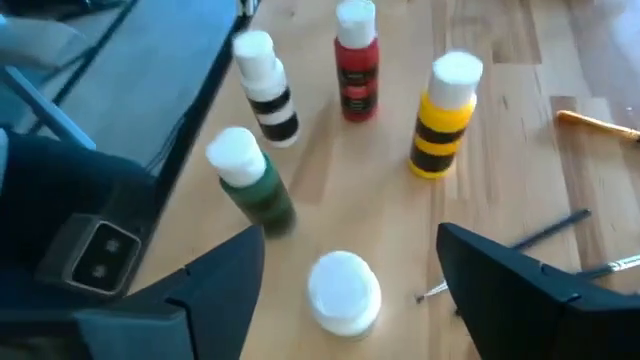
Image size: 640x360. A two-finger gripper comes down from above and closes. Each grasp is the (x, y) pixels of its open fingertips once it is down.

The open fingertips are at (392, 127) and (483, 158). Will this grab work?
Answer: No

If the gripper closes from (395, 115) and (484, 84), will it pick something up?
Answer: Yes

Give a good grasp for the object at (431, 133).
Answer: [[402, 99], [491, 117]]

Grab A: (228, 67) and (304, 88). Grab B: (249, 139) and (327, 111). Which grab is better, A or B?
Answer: A

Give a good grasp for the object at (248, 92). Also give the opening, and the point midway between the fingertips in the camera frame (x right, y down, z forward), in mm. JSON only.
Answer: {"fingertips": [[228, 91], [299, 67]], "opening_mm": 54, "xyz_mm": [-45, -73, 236]}

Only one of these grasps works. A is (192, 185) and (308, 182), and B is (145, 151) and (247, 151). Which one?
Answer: A

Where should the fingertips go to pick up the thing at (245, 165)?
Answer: [[210, 204], [287, 155]]

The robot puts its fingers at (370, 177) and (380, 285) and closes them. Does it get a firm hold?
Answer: No

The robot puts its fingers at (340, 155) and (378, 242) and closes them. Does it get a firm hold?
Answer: No

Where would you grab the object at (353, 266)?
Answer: [[296, 323], [394, 280]]

